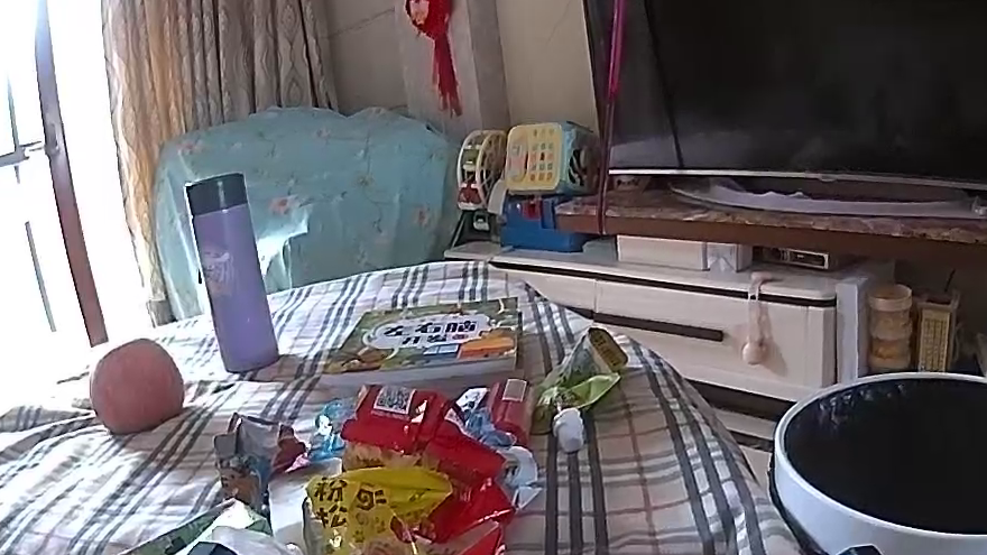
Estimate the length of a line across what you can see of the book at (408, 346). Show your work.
Actual size ≈ 16.4 cm
Endpoints: (331, 353), (518, 337)
Size in the image = √((518 − 331)² + (353 − 337)²) = 188 px
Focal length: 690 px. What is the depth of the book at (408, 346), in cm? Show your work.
Depth = focal length × actual size / size in the image = 690 × 16.4 / 188 = 60.2 cm
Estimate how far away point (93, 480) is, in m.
0.441
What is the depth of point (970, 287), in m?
1.243
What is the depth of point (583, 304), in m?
1.619
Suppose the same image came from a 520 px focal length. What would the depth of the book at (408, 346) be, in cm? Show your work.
Depth = focal length × actual size / size in the image = 520 × 16.4 / 188 = 45.4 cm
